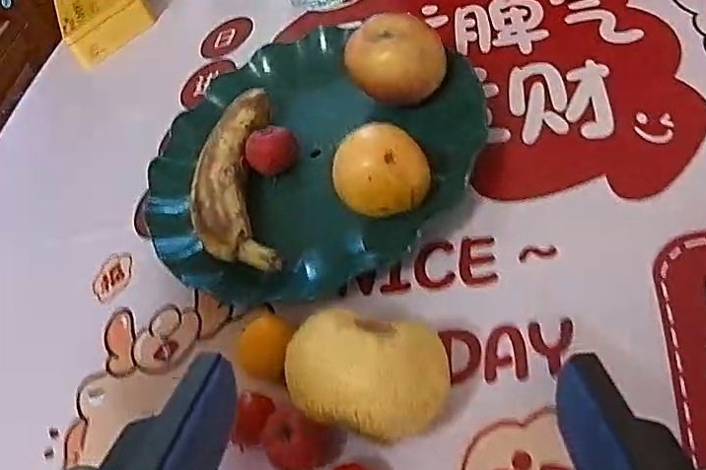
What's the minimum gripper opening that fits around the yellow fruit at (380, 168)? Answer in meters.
0.054 m
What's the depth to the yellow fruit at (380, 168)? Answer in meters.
0.327 m
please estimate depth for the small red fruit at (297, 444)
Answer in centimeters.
26.4 cm
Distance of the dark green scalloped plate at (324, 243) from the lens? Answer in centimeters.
35.7 cm
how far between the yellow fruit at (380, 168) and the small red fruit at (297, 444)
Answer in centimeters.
15.1 cm
